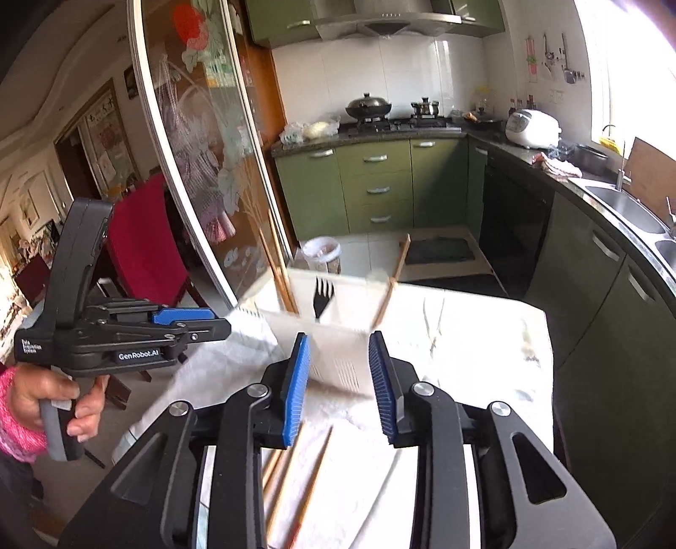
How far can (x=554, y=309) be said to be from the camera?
0.74m

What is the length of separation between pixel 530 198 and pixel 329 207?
1.28 m

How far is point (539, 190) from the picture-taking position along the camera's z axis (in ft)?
2.45

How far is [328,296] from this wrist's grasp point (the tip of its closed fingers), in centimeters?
17.1

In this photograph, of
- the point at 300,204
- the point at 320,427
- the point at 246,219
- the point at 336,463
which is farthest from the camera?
the point at 300,204

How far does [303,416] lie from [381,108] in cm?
174.3

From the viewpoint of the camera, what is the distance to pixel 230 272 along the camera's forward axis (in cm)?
103.9

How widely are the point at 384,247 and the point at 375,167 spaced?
0.57 m

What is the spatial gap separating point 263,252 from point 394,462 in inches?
50.94

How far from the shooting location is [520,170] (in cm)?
84.4

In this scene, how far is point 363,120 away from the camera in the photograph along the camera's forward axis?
1.58 meters

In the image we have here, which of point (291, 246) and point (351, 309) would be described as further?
point (291, 246)

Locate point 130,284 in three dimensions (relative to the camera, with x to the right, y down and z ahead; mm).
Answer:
(-796, 20, 781)

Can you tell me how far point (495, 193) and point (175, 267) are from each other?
1.71m

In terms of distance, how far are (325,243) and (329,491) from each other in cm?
155.7

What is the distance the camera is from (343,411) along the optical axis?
31.6cm

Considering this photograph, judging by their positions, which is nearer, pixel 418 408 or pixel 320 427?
pixel 418 408

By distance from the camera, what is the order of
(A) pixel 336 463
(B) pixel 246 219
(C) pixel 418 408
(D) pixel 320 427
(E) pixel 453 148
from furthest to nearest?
(E) pixel 453 148
(B) pixel 246 219
(D) pixel 320 427
(A) pixel 336 463
(C) pixel 418 408

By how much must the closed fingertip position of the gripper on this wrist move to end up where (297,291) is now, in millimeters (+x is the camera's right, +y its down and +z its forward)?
(-49, -21, 190)

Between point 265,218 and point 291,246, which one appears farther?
point 291,246

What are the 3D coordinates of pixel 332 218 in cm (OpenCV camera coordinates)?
(-2.2, -43.1, 181.8)

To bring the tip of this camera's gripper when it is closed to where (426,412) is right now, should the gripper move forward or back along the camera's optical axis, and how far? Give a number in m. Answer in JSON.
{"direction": "back", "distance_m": 0.060}

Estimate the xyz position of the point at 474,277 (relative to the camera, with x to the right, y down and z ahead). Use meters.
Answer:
(0.843, -0.007, 1.424)

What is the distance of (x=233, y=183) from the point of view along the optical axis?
109.6 cm

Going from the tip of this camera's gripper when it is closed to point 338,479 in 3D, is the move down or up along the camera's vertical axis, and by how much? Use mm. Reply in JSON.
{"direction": "down", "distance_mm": 203}

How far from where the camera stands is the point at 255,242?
4.287 feet

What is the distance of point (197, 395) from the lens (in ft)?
1.19
